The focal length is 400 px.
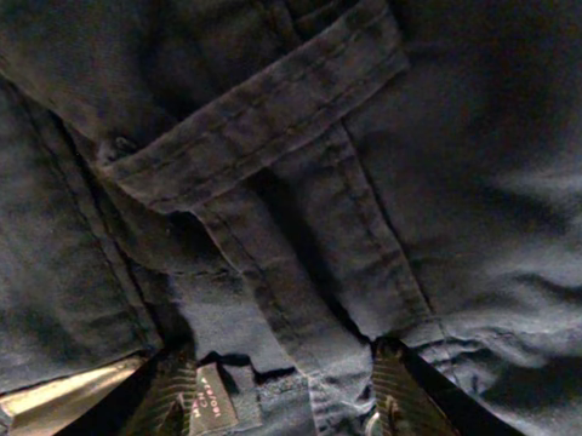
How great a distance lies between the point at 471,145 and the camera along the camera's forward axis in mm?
78

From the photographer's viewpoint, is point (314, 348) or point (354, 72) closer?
point (354, 72)

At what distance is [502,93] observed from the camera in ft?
0.241

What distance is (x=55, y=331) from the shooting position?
0.087 metres

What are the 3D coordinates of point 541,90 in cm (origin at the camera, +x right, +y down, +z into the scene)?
(4.6, -2.4, 7.3)

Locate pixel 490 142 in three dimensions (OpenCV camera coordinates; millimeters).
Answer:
(39, -15, 78)

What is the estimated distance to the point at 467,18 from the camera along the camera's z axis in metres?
0.067

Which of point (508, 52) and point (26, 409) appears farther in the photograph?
point (26, 409)

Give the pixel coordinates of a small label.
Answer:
(211, 400)

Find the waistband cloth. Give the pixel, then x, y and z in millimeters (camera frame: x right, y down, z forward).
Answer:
(439, 159), at (30, -12, 79)

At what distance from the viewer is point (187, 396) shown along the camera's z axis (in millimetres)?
90

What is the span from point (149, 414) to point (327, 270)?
1.74 inches

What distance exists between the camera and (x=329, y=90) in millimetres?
68

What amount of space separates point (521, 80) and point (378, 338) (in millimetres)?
62

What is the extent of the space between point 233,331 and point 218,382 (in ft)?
0.057

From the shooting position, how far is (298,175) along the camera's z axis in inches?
2.98

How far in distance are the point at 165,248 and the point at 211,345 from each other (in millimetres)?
30

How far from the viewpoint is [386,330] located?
0.095 meters
